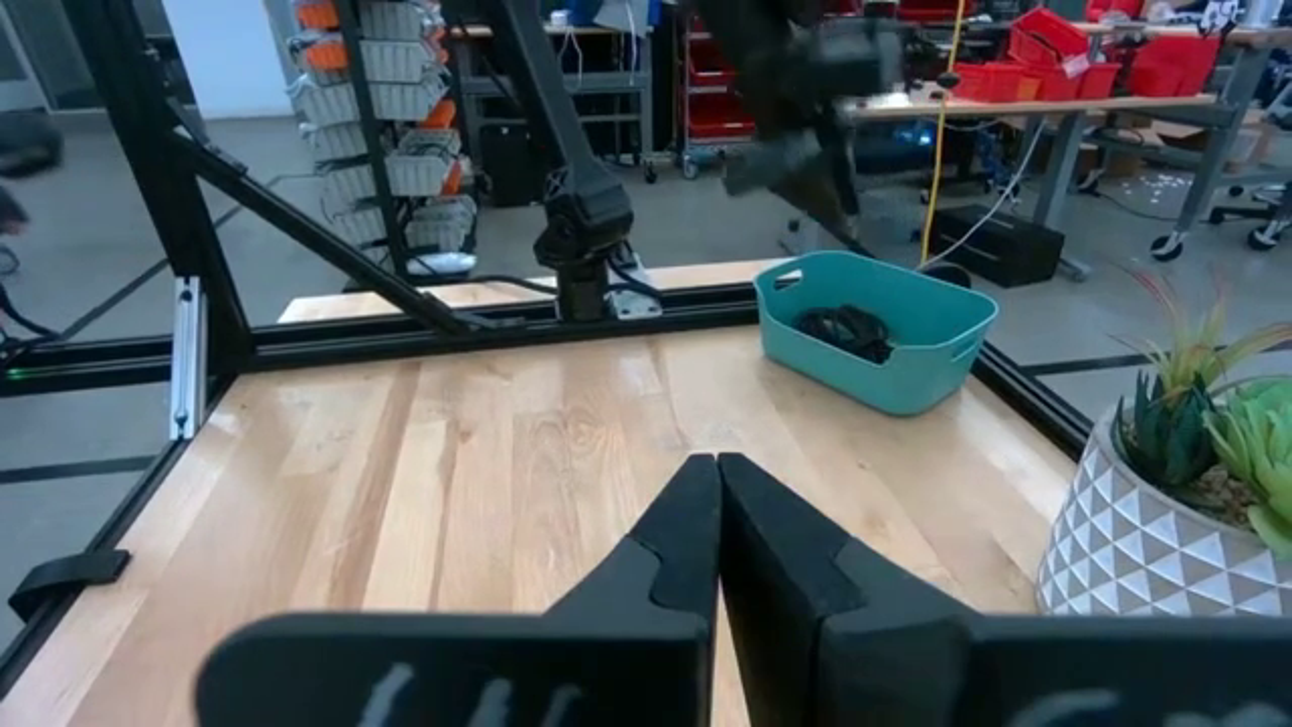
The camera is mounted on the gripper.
How far away from the viewer does the teal bin sit?
A) 37 cm
B) 62 cm
B)
Check whether the teal bin measures more than 37 cm from side to side.
A) No
B) Yes
A)
How far is the white patterned pot from where the picture was taken?
A) 30 cm
B) 61 cm
C) 249 cm
D) 123 cm
A)
